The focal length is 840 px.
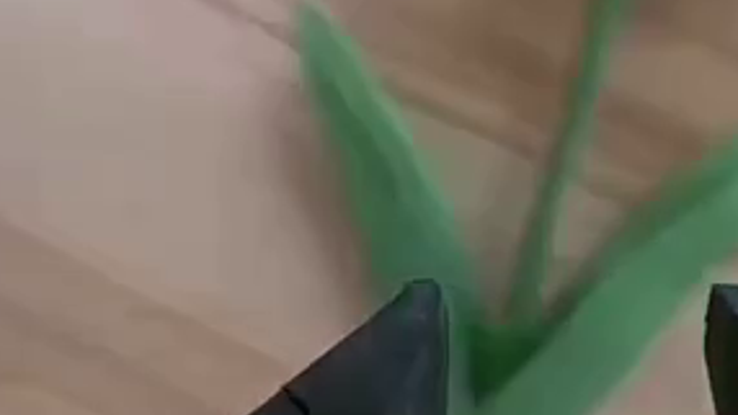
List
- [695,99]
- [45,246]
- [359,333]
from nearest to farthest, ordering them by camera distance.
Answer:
[359,333], [695,99], [45,246]

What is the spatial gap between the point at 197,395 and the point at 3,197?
47 mm

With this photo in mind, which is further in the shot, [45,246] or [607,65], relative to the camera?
[45,246]

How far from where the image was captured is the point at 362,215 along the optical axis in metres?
0.139

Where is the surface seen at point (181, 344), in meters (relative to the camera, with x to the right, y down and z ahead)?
(-0.031, 0.024, 0.154)

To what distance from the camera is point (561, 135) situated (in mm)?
128

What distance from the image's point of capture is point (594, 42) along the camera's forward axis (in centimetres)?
12.3

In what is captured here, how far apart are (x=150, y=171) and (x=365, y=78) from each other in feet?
0.131

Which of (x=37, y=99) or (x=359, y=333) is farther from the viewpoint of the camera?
(x=37, y=99)

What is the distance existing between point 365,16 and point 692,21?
50 millimetres

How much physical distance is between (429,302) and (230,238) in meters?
0.057

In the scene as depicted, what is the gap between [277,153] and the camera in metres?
0.140

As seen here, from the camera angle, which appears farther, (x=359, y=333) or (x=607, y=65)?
(x=607, y=65)

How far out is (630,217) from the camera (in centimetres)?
12.9

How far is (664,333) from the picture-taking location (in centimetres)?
13.2

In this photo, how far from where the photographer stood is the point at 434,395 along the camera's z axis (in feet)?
0.305

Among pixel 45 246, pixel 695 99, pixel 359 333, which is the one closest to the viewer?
pixel 359 333

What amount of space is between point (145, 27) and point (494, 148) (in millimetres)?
59

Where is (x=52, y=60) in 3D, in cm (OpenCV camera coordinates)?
(-5.0, -2.4, 14.5)

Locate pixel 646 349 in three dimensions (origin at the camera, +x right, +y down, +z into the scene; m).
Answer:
(0.046, 0.024, 0.134)

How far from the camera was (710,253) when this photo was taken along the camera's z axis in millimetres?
126

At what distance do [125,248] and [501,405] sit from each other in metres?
0.069

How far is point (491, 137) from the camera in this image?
13.0cm
